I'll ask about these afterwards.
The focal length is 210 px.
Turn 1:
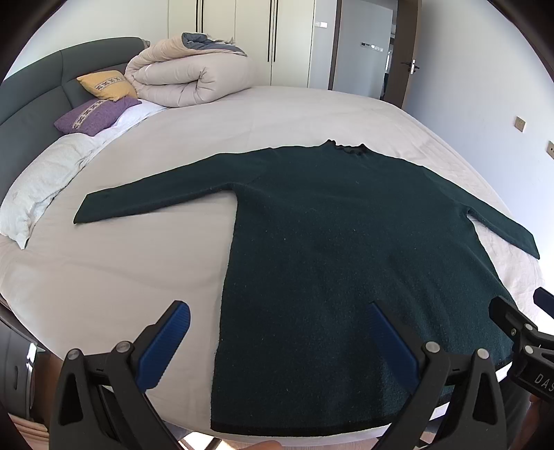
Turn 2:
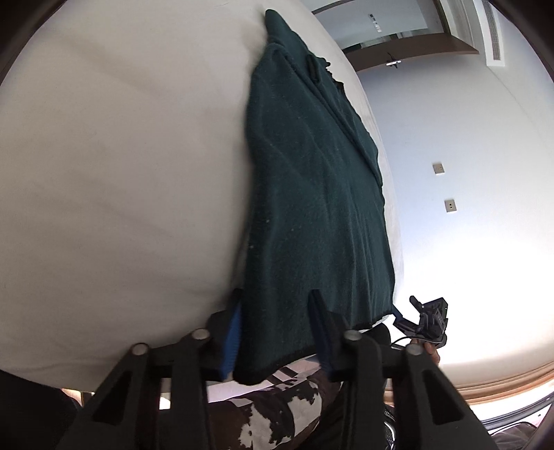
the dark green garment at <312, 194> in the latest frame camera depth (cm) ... 19
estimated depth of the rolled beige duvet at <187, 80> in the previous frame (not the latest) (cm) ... 77
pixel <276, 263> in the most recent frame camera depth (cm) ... 14
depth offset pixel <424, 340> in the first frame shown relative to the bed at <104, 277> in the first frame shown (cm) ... -6
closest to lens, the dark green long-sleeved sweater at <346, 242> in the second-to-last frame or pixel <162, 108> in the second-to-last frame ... dark green long-sleeved sweater at <346, 242> in the second-to-last frame
